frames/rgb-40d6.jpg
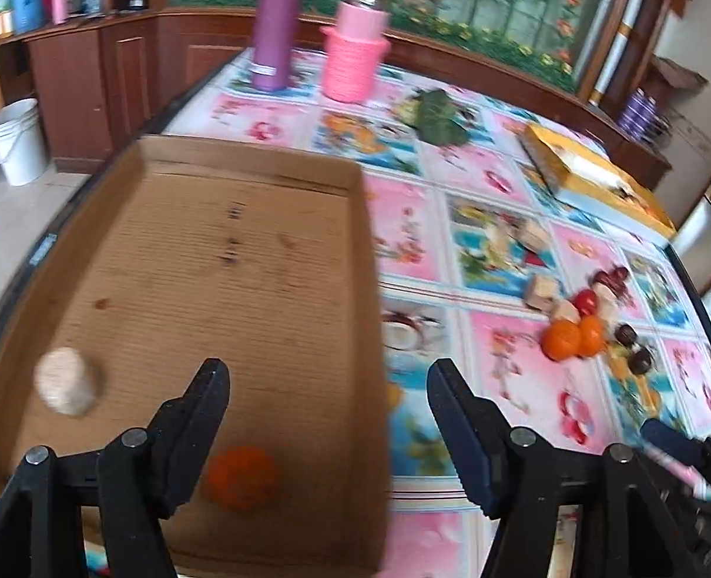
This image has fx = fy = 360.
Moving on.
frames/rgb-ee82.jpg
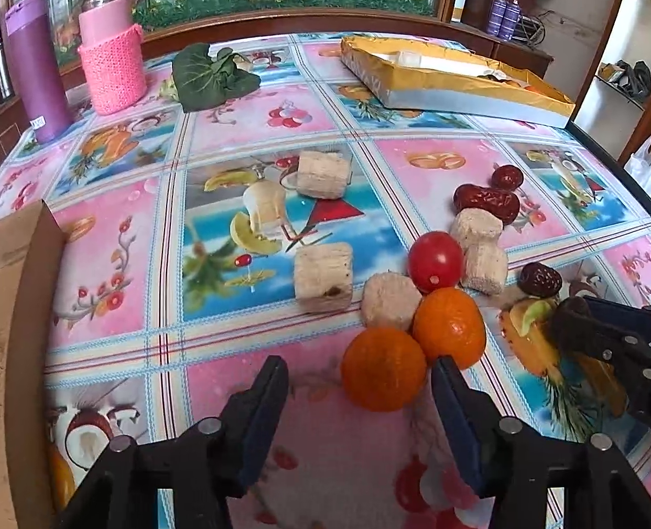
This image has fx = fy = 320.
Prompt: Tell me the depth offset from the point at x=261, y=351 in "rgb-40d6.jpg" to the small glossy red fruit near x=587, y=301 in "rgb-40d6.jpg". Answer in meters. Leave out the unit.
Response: 0.073

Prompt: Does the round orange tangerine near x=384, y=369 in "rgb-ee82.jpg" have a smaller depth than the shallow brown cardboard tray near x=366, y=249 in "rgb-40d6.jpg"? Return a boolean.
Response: True

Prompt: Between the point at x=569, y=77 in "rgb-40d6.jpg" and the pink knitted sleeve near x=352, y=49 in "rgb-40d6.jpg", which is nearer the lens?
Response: pink knitted sleeve near x=352, y=49 in "rgb-40d6.jpg"

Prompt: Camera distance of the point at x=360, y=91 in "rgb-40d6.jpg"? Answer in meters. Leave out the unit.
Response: 0.457

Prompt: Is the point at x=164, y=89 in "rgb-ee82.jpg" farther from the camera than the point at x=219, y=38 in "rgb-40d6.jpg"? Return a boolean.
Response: False

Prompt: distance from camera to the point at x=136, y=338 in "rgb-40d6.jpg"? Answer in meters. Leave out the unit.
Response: 0.188

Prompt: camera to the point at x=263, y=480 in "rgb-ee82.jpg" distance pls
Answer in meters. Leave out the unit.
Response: 0.102

